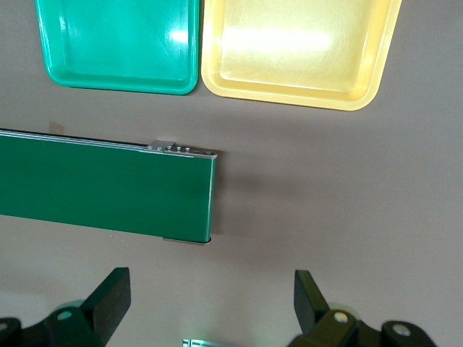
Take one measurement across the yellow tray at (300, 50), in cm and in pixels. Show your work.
True size ≈ 26.8 cm
Edges: (202, 55), (387, 55)
Size in pixels = 387 - 202 = 185 px
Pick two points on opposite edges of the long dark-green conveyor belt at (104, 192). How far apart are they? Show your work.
True size ≈ 15.3 cm
Edges: (101, 228), (109, 141)
Size in pixels = √((109 - 101)² + (228 - 141)²) = 87 px
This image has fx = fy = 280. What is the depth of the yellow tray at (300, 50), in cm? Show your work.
Depth = focal length × true size / size in pixels = 280 × 26.8 / 185 = 40.6 cm
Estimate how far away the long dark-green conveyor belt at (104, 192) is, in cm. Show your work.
Depth = focal length × true size / size in pixels = 280 × 15.3 / 87 = 49.2 cm
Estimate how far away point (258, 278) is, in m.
0.574
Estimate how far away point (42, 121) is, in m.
0.509
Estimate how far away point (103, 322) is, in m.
0.118
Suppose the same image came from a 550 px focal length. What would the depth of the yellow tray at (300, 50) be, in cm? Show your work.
Depth = focal length × true size / size in pixels = 550 × 26.8 / 185 = 79.7 cm
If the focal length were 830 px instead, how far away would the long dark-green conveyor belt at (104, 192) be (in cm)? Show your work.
Depth = focal length × true size / size in pixels = 830 × 15.3 / 87 = 146.0 cm
